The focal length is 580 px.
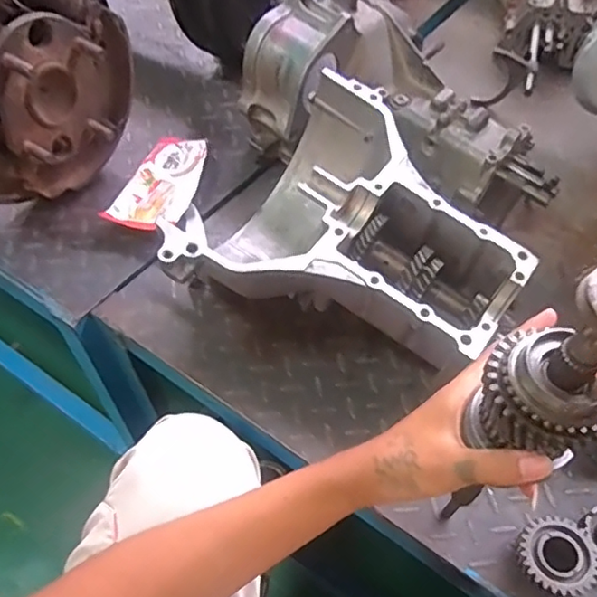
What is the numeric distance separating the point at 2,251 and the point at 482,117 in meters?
0.585

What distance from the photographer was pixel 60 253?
69.9 cm

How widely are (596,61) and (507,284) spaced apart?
0.900ft

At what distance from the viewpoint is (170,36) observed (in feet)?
3.295

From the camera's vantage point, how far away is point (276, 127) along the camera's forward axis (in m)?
0.741

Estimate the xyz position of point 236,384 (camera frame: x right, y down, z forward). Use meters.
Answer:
(-0.063, 0.091, 0.579)

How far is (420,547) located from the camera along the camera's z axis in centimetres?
48.5

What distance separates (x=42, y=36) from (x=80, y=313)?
0.266 meters

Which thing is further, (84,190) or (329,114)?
(84,190)

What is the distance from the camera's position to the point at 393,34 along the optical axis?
76.0cm

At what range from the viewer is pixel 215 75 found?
0.940 meters

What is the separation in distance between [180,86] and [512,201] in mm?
503

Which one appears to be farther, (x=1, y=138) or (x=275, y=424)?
(x=1, y=138)

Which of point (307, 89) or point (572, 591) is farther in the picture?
point (307, 89)

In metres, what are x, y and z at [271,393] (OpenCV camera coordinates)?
(-0.027, 0.098, 0.572)

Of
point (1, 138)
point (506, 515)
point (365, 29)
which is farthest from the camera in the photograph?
point (365, 29)

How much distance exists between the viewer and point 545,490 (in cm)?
51.5

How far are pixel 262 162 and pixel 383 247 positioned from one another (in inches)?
9.96

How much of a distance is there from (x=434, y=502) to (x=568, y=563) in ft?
0.400

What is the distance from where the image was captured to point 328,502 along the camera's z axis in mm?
395

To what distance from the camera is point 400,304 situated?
515 mm

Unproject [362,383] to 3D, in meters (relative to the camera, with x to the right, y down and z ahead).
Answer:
(0.065, 0.090, 0.579)

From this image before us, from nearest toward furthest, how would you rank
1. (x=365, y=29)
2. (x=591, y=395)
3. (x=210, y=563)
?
(x=591, y=395)
(x=210, y=563)
(x=365, y=29)
